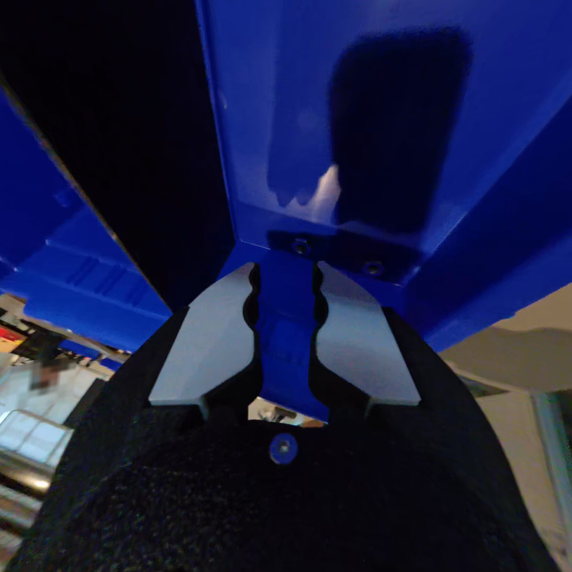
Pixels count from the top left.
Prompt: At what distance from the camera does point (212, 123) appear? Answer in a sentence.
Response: The camera is 11.6 centimetres from point (212, 123).

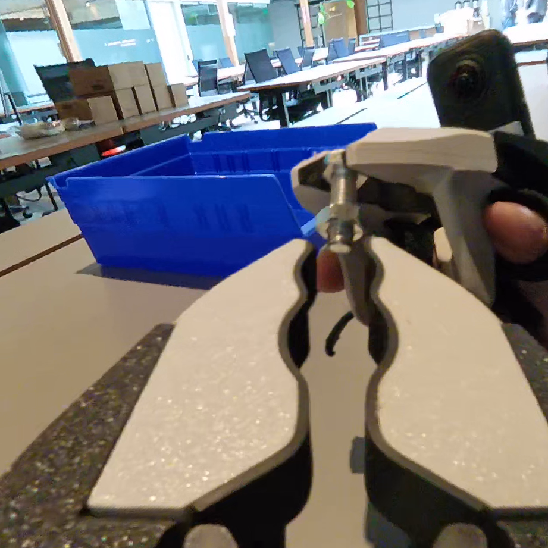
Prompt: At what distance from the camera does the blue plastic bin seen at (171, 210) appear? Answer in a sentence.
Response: The camera is 45.9 centimetres from the blue plastic bin seen at (171, 210).

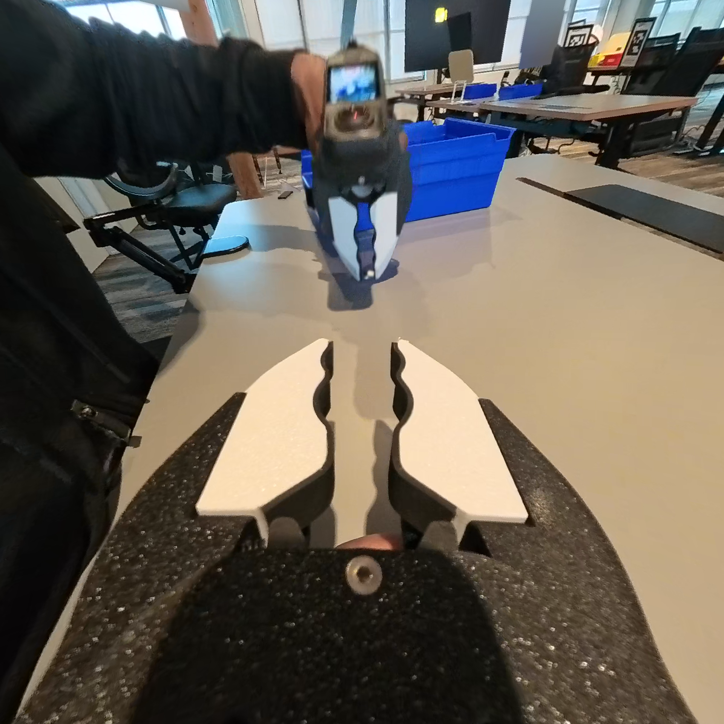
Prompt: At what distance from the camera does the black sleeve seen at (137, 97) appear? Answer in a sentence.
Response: The camera is 29.2 centimetres from the black sleeve seen at (137, 97).

